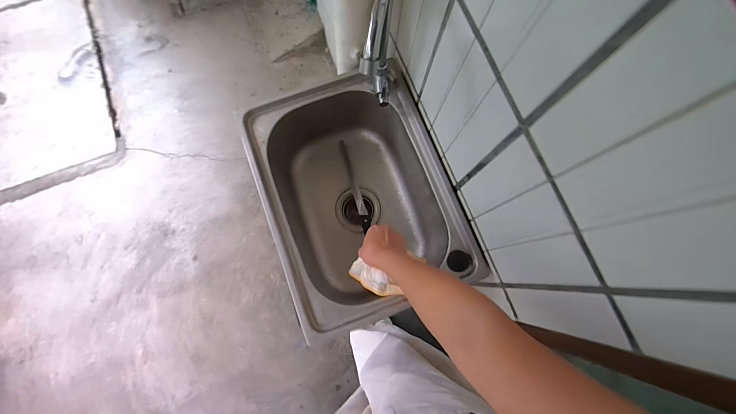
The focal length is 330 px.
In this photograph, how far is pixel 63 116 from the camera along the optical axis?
57.18 inches

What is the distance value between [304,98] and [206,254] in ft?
3.144

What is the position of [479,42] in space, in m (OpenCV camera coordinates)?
(0.135, -0.198, 0.402)

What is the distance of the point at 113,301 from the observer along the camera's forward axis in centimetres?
133.6

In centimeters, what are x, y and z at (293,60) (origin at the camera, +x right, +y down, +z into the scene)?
(-35.7, -70.7, 160.7)

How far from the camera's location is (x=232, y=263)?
1.363 metres

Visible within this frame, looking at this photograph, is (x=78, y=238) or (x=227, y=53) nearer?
(x=78, y=238)

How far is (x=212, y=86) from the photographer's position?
157.7cm

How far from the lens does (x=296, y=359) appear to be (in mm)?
1284

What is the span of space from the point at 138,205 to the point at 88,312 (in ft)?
1.483

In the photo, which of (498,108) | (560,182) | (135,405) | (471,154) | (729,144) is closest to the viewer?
(729,144)

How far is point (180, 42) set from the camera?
1.642 meters

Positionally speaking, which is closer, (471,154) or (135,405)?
(471,154)

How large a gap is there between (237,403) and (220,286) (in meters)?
0.444

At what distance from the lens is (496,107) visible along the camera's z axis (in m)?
0.412

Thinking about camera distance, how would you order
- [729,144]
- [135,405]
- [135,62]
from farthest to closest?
[135,62] > [135,405] > [729,144]

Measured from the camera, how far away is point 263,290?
1343 millimetres

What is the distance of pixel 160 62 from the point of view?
159.3cm

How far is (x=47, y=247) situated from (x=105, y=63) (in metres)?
0.868

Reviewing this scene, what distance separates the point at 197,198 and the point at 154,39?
0.864 m

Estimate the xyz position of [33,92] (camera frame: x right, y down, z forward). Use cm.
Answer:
(-145.3, -49.6, 144.8)

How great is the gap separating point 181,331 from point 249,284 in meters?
0.313

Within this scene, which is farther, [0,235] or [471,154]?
[0,235]
